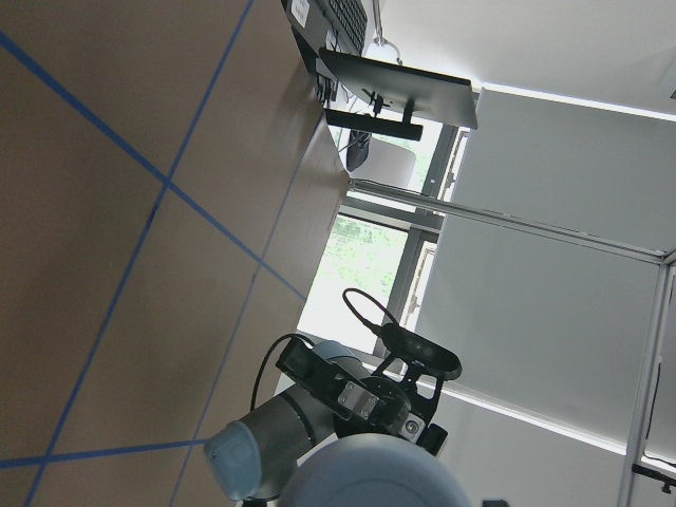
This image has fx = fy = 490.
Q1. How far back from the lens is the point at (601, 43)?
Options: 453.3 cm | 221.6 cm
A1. 221.6 cm

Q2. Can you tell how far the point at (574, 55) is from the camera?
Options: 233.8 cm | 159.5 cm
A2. 233.8 cm

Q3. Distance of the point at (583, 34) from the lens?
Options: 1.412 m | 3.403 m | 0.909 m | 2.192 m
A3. 2.192 m

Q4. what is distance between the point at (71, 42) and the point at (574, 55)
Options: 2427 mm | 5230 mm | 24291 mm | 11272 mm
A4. 2427 mm

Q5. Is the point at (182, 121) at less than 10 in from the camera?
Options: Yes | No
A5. No

